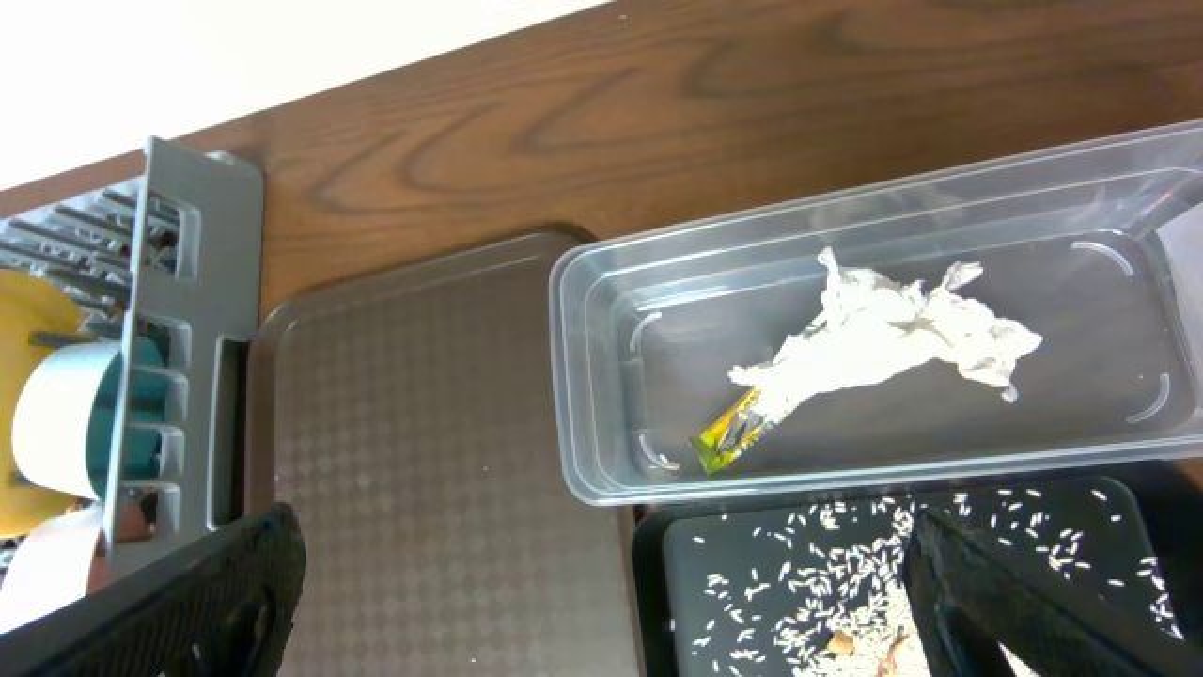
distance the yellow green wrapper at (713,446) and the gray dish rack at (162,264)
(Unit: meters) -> About 0.425 meters.
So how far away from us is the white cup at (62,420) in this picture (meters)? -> That's 0.385 meters.
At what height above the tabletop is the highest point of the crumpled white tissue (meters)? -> It reaches 0.057 meters.
